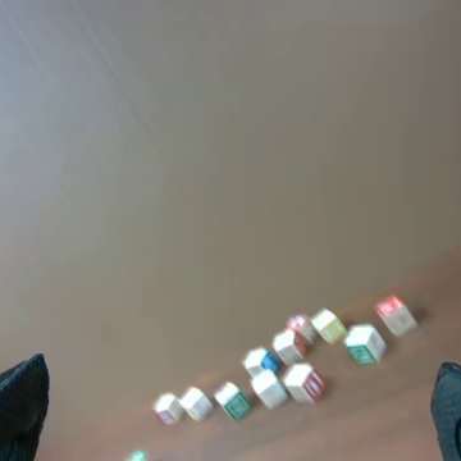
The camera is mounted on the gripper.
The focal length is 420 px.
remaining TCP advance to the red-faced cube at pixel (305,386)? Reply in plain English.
The red-faced cube at pixel (305,386) lies ahead of the gripper tips, along the gripper axis, by 11.3 in.
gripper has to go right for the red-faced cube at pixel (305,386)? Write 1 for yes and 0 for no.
1
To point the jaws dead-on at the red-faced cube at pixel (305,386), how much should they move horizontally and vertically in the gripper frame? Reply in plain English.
The in-plane displacement from the gripper axis to the red-faced cube at pixel (305,386) amounts to 2.9 in right and 11.4 in down.
